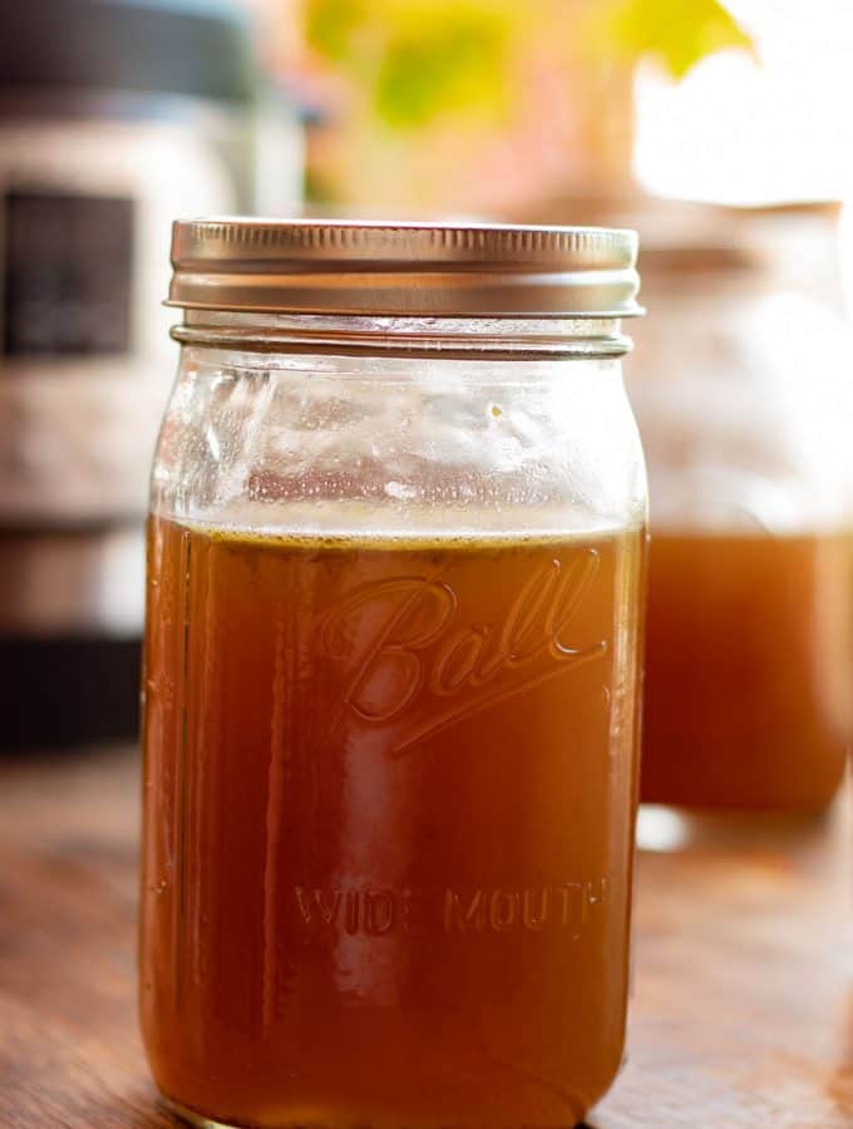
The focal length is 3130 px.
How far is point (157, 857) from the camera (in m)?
0.631
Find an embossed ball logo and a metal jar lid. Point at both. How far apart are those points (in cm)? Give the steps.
Embossed ball logo: pixel (450, 651), depth ≈ 59.8 cm
Metal jar lid: pixel (402, 267), depth ≈ 58.6 cm
Gap across the image ≈ 7.3 cm
Depth gap = 59.8 - 58.6 = 1.2 cm
Total distance = sqrt(gap across the image^2 + depth gap^2) = sqrt(7.3^2 + 1.2^2) = 7.4 cm
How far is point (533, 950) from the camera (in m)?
0.610
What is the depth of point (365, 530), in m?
0.598
